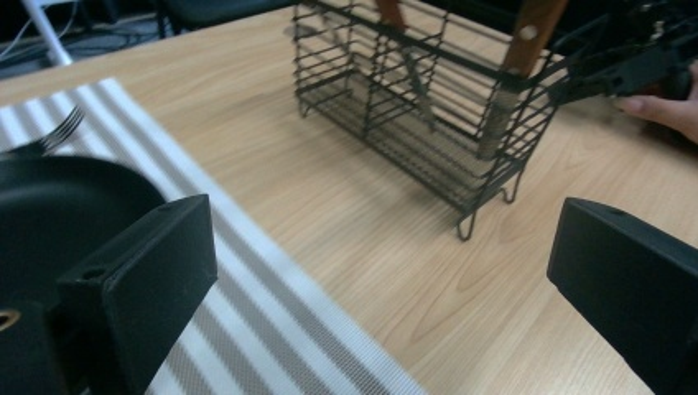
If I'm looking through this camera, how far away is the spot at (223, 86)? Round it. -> about 40cm
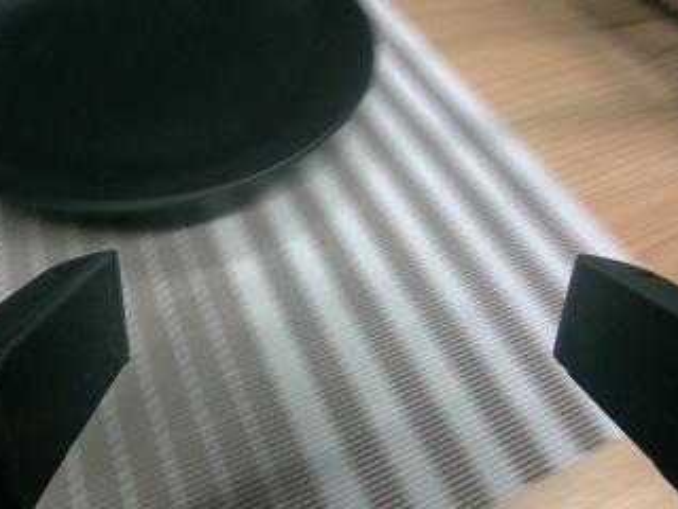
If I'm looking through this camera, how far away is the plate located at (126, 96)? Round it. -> about 20cm
